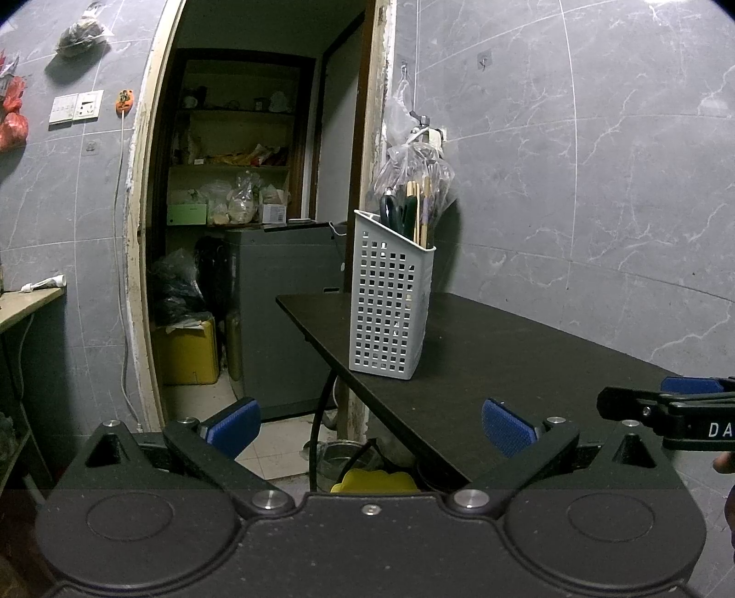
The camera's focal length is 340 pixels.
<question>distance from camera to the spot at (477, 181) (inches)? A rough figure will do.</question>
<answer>about 31 inches</answer>
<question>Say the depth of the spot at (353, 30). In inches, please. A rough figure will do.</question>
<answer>about 54 inches</answer>
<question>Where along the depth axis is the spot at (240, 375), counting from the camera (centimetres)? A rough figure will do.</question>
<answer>about 140 centimetres</answer>
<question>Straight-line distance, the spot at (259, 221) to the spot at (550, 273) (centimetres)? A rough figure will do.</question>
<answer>about 184 centimetres</answer>
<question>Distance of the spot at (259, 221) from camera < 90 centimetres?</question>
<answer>no</answer>
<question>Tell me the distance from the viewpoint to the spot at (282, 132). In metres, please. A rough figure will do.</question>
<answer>about 1.94 metres</answer>
